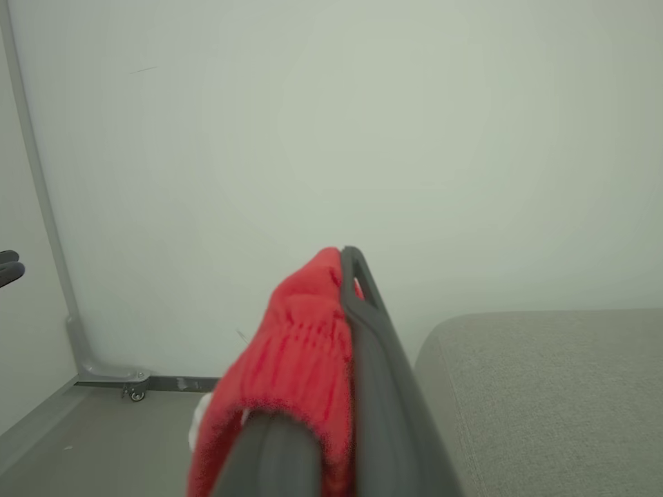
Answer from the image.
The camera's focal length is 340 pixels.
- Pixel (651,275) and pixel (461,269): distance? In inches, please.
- Just about 15.6 in.
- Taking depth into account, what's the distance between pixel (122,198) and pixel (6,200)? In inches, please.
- approx 10.3 in
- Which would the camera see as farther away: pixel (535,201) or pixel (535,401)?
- Pixel (535,201) is deeper.
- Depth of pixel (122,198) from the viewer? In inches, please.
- I'd estimate 33.8 in.
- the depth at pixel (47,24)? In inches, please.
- 30.5 in or so.
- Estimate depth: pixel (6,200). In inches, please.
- Roughly 31.1 in from the viewpoint.
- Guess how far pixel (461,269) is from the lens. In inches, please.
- Close to 31.1 in.
